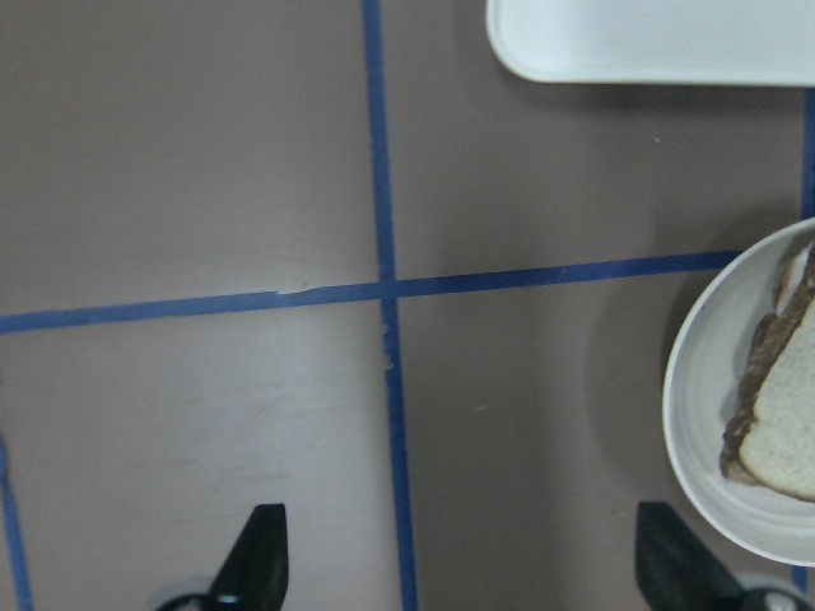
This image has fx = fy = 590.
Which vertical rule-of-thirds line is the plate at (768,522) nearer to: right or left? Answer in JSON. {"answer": "right"}
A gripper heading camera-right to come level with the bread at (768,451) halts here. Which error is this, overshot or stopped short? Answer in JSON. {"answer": "stopped short"}
